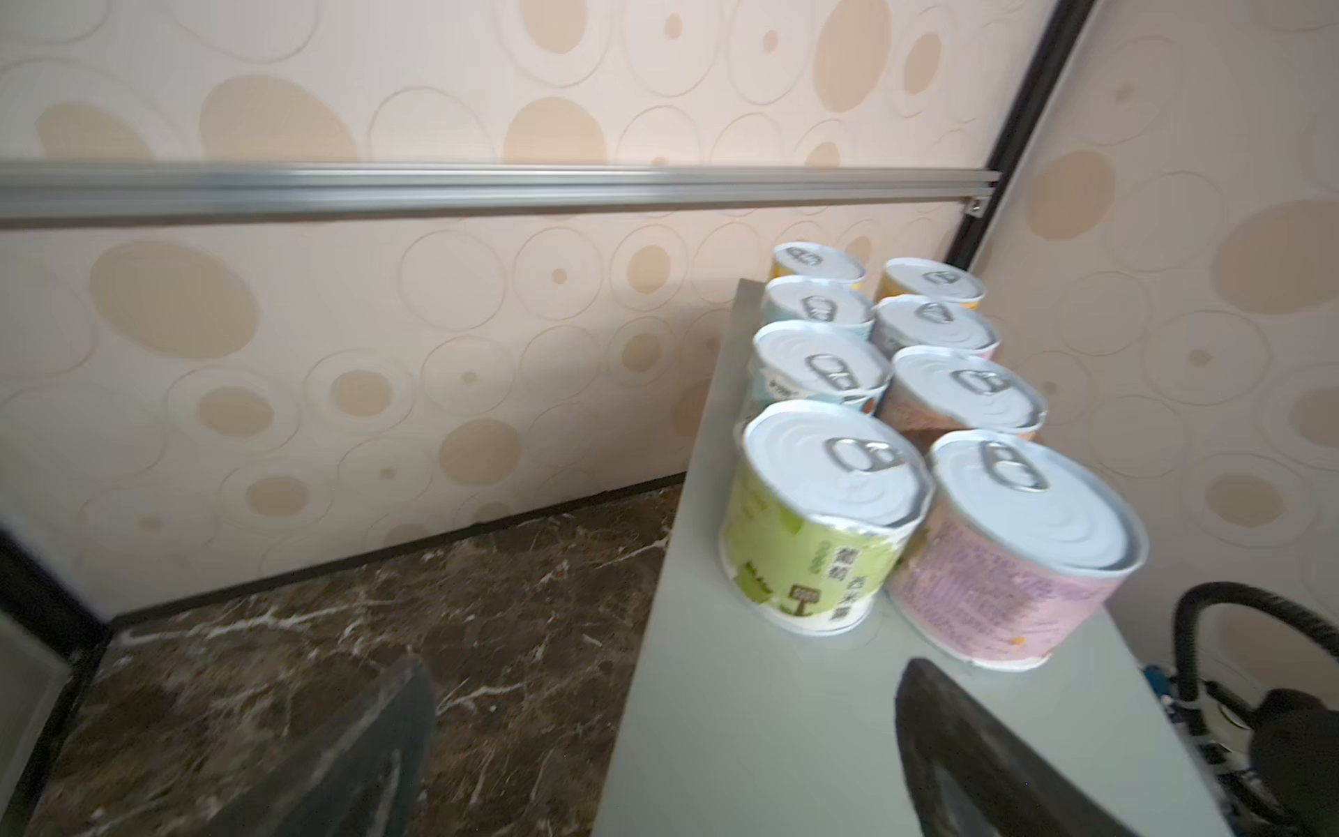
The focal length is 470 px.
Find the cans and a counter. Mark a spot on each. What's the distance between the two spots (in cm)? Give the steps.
Cans: pixel (825, 471), depth ≈ 18.6 cm
Counter: pixel (754, 724), depth ≈ 17.0 cm
Offset in the image plane ≈ 8.9 cm
Depth offset = 18.6 - 17.0 = 1.6 cm
Total distance = √(offset in the image plane² + depth offset²) = √(8.9² + 1.6²) = 9.0 cm
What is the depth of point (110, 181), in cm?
33.6
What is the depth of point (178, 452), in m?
0.474
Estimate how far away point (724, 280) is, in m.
0.640
